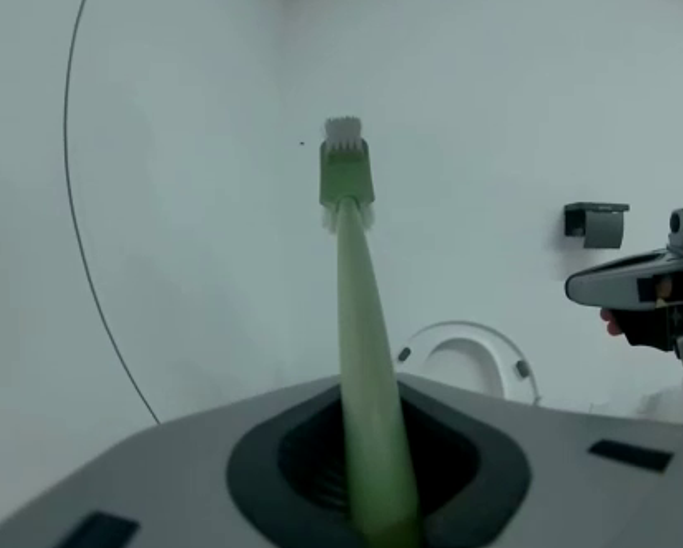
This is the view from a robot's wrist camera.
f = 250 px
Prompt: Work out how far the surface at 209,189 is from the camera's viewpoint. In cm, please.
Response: 63.1 cm

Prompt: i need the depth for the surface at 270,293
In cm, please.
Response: 89.0 cm

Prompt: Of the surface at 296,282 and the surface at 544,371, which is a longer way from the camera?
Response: the surface at 296,282

